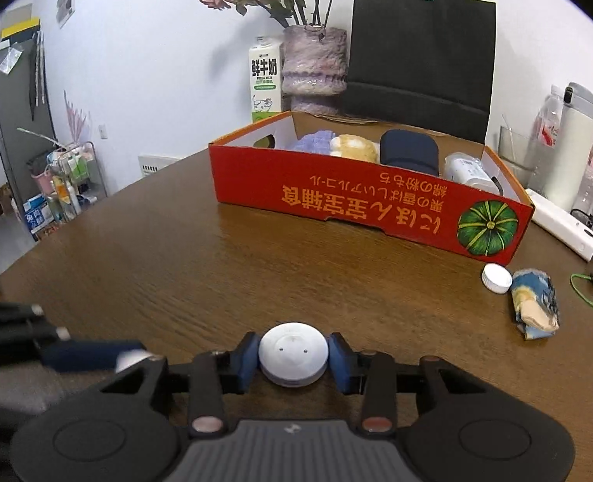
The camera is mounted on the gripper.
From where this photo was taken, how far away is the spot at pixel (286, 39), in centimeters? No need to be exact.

around 47 centimeters

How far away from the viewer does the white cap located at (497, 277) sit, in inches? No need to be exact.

around 8 inches

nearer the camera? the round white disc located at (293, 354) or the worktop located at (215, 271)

the round white disc

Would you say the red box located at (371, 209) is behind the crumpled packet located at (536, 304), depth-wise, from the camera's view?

yes

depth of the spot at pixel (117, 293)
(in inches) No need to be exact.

around 8 inches

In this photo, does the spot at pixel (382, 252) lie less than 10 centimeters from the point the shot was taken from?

no

